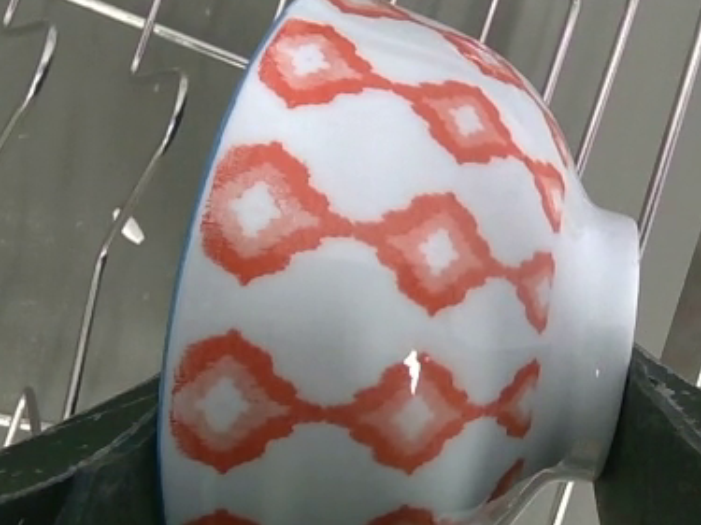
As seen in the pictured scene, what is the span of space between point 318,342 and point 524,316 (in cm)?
2.7

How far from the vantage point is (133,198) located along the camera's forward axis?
22.6 cm

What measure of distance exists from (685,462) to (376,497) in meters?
0.037

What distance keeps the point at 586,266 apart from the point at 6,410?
0.186 meters

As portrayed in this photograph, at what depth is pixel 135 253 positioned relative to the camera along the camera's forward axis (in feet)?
0.751

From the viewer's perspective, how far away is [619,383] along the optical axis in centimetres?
10.6

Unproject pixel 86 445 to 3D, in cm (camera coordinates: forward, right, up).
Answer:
(9.1, -3.1, -2.1)

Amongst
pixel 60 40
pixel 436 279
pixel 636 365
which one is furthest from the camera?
pixel 60 40

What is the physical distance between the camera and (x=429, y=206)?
0.294ft

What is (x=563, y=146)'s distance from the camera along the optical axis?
0.111 metres

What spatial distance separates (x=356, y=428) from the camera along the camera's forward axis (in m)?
0.088

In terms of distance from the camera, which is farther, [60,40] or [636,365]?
[60,40]

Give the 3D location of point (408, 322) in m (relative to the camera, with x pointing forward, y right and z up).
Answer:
(0.088, 0.007, -0.007)

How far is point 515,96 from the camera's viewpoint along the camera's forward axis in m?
0.105

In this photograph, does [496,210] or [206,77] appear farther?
[206,77]

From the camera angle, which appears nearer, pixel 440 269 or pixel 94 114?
pixel 440 269

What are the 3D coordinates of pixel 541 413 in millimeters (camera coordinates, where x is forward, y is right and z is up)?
(100, 26, -21)

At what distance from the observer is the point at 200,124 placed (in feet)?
0.750

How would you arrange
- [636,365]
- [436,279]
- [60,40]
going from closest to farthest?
[436,279]
[636,365]
[60,40]

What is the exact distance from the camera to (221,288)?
86 mm

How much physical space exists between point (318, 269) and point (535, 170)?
0.034 meters

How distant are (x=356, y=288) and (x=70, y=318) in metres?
0.164

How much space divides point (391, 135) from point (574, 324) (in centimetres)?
3.8
